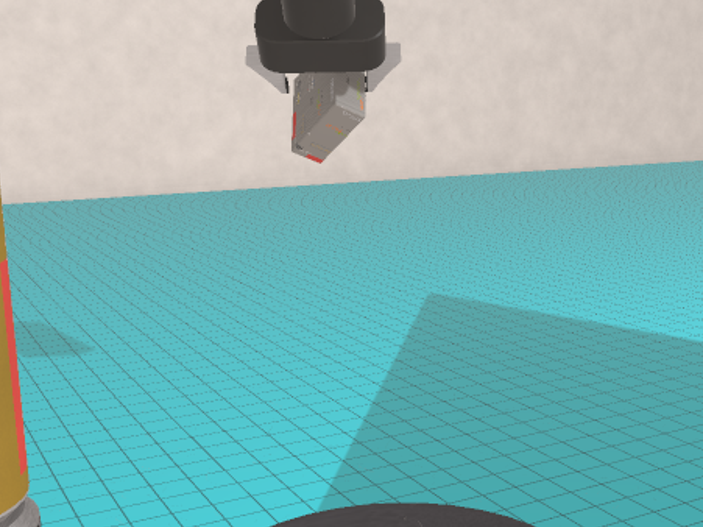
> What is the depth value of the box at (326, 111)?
Maybe 0.86 metres.
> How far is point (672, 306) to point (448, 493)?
0.63 metres or so.
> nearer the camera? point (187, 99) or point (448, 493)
point (448, 493)
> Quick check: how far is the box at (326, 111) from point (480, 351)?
It's about 0.32 metres.
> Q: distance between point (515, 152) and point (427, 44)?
Just about 0.42 metres.
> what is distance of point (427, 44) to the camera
About 2.76 metres.
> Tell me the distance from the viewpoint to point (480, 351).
1.03 metres.
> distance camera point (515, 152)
About 2.93 metres.
